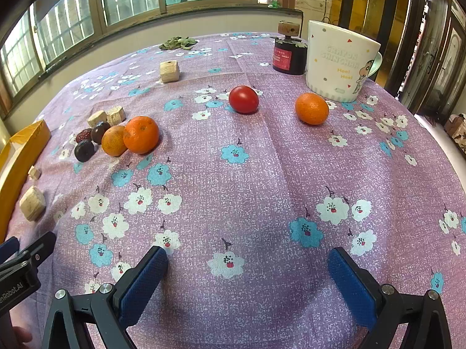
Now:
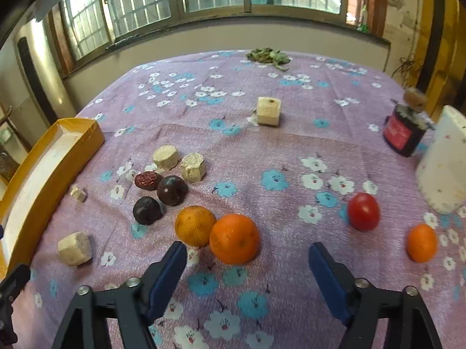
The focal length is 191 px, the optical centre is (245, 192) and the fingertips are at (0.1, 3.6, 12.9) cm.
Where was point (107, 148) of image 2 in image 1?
[53, 139]
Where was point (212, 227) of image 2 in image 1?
[124, 129]
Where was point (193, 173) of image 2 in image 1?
[115, 117]
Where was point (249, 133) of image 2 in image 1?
[157, 89]
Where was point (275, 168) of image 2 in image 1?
[174, 98]
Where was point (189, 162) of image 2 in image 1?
[112, 111]
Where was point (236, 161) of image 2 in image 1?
[147, 105]
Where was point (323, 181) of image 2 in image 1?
[212, 96]
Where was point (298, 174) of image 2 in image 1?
[192, 98]
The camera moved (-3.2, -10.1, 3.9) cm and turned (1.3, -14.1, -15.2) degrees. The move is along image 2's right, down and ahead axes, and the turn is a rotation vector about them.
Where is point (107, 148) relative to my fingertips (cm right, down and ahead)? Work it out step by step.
Match in image 1: (53, 139)
Lens distortion: too large to triangulate
Estimated depth ~ 23.0 cm
Right of the camera ~ -21.2 cm
Down from the camera ~ -6.7 cm
Offset = (right, down, depth) - fingertips = (-21.2, -6.7, 23.0) - (0.1, 3.6, 12.9) = (-21.3, -10.3, 10.1) cm
If I closed now, would that point be between the fingertips? no
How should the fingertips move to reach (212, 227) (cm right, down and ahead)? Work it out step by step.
Match in image 1: (124, 129)
Lens distortion: too large to triangulate
Estimated depth ~ 13.3 cm
Right of the camera = (x - centre x) * depth / focal length = (212 - 245) * 13.3 / 191 = -2.3 cm
Down from the camera = (y - centre y) * depth / focal length = (227 - 192) * 13.3 / 191 = 2.4 cm
Offset = (right, down, depth) - fingertips = (-2.3, 2.4, 13.3) - (0.1, 3.6, 12.9) = (-2.4, -1.2, 0.4) cm
If I closed now, would that point be between the fingertips? maybe
